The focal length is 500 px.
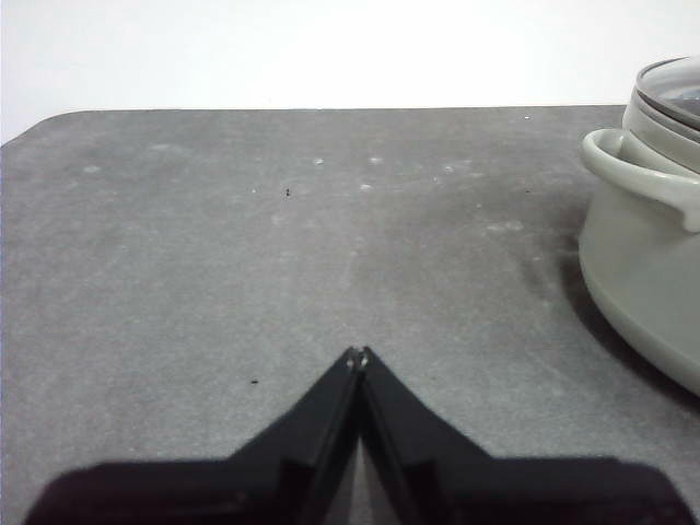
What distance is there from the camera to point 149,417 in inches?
10.20

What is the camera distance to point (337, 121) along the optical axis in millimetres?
675

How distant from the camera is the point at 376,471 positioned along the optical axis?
0.322 ft

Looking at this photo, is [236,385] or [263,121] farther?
[263,121]

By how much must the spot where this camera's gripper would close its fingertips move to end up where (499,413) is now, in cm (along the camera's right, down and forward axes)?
(7.4, 5.2, 12.9)

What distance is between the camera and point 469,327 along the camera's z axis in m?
0.32

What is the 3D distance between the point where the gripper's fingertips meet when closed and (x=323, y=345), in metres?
0.17

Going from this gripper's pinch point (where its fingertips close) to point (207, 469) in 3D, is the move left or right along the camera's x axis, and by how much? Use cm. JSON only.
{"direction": "left", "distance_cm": 1.7}

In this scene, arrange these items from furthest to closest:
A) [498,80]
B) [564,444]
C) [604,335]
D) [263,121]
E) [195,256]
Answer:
[498,80], [263,121], [195,256], [604,335], [564,444]

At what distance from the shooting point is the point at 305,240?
1.341 feet

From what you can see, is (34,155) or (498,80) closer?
(34,155)

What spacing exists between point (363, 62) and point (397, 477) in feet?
2.29

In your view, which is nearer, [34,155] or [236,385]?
[236,385]

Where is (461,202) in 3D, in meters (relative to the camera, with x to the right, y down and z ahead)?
(0.097, -0.057, 0.468)

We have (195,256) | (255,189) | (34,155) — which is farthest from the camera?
(34,155)

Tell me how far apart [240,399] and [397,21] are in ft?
1.91

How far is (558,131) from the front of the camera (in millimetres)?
635

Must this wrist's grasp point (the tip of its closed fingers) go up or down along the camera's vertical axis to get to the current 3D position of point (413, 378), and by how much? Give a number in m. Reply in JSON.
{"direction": "down", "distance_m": 0.039}

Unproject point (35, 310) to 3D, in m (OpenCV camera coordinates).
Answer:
(-0.214, 0.031, 0.332)

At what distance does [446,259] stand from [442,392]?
0.444 ft

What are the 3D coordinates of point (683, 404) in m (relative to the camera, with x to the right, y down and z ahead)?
(0.174, 0.076, 0.268)

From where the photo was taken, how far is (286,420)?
0.300 feet

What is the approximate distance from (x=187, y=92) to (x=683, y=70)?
0.61 m

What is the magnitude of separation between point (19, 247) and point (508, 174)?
0.45 m

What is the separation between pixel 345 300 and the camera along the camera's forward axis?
34.1 cm

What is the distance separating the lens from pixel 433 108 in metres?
0.73

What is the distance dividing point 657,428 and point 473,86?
1.903ft
